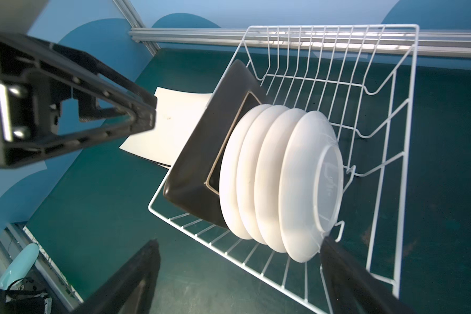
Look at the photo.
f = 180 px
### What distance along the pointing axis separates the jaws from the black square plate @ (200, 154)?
Approximately 4.7 inches.

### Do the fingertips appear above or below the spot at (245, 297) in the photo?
Above.

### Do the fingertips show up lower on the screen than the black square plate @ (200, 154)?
Yes.

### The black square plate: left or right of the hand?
Left!

